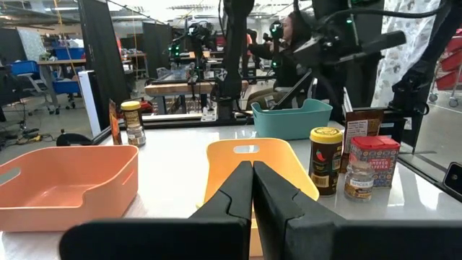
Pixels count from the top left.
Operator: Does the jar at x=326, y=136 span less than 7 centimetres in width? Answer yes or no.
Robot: Yes.
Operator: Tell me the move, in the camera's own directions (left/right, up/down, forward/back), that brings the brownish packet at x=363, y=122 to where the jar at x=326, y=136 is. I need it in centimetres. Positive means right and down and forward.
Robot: -9.2, 2.5, -6.2
